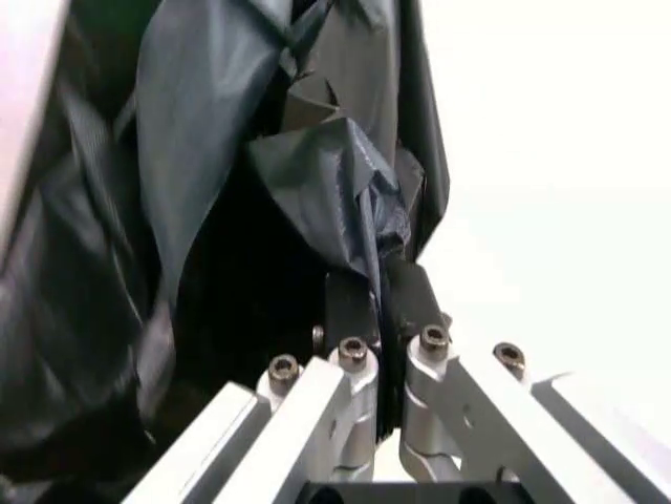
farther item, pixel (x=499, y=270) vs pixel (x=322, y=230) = pixel (x=499, y=270)
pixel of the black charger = no black charger in view
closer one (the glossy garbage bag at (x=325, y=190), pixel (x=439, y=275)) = the glossy garbage bag at (x=325, y=190)
